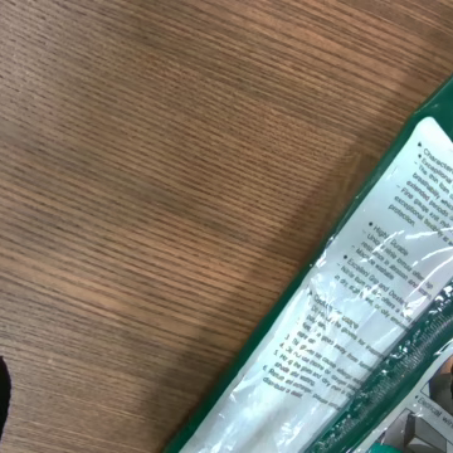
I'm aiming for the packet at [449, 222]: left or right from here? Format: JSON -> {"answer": "right"}
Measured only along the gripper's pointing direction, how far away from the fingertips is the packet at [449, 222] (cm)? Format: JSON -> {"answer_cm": 6.6}
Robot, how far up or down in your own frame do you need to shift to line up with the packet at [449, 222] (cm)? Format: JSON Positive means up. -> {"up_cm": 0.8}
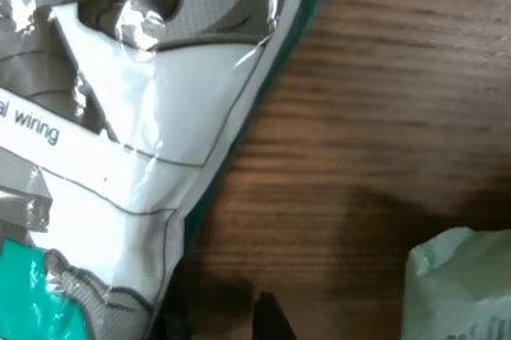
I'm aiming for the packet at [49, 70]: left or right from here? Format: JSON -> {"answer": "left"}
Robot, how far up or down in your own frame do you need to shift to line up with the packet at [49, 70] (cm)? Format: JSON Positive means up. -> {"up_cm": 5.9}
